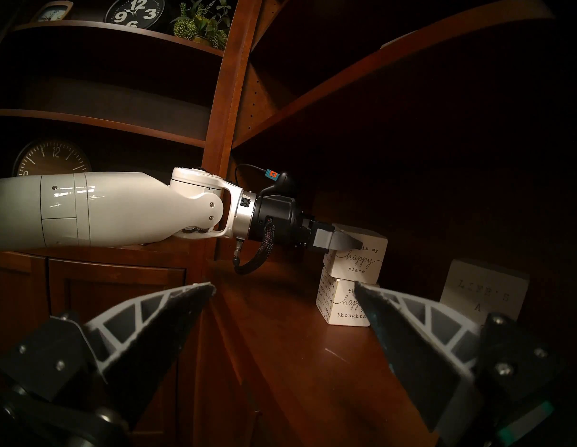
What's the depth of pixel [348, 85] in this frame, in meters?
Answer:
about 0.196 m
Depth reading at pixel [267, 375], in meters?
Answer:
about 0.220 m
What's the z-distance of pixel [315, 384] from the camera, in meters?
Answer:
about 0.220 m
